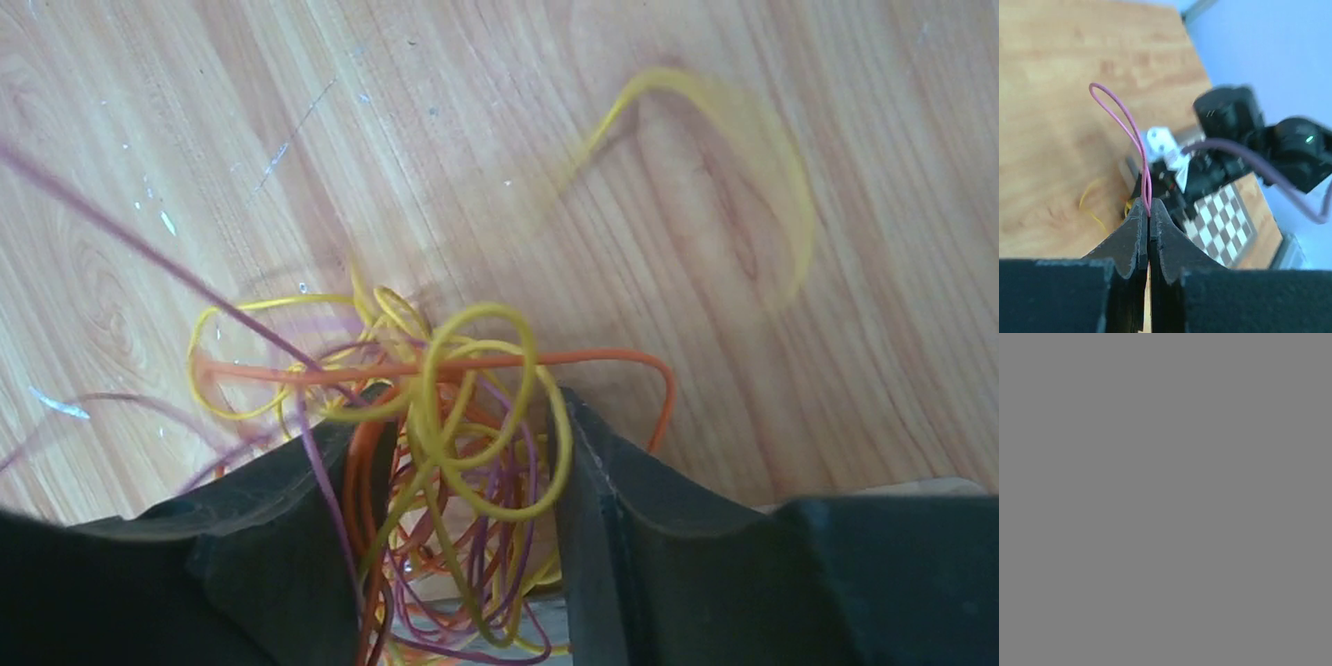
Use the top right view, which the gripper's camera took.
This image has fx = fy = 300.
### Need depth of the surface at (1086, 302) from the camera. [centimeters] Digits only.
3.1

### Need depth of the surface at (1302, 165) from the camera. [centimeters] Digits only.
33.8

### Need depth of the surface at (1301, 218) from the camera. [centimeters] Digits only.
90.8

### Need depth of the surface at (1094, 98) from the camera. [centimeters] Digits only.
47.3

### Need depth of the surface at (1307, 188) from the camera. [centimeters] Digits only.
35.6

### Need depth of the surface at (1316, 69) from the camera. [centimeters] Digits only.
75.9

